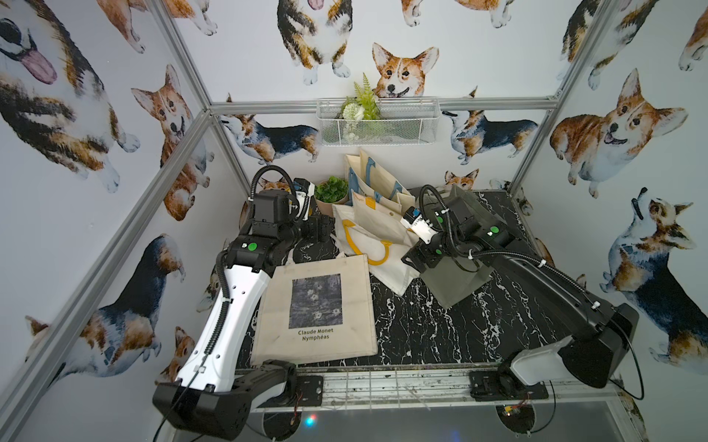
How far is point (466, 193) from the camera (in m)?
0.845
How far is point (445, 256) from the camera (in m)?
0.642
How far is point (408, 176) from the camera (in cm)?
120.1
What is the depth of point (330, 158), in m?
1.137
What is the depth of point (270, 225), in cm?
51.9
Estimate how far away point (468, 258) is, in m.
0.525
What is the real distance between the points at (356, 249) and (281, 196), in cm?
48.8
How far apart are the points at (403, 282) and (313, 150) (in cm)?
62.0
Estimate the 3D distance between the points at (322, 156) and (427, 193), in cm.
48.0
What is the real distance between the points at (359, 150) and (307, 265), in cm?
48.2
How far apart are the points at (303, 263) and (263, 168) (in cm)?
49.4
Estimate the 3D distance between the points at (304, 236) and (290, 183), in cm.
13.2
